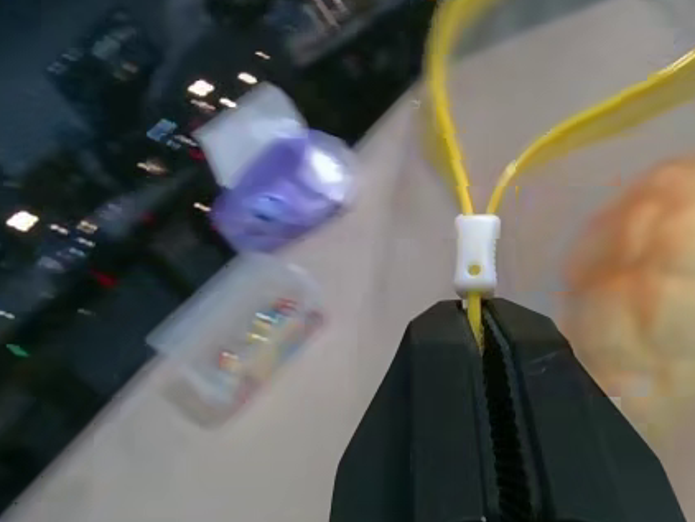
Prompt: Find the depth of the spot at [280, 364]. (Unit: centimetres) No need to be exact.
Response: Looks like 42 centimetres.

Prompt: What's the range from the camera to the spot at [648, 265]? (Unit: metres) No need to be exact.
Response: 0.17 metres from the camera.

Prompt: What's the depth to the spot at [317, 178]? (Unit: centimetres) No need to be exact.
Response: About 59 centimetres from the camera.

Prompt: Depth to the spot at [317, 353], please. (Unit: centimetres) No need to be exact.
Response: I'd estimate 40 centimetres.

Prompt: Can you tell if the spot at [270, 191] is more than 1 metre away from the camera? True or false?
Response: False

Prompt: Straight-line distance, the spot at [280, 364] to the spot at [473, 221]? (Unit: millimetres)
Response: Looks like 331 millimetres.

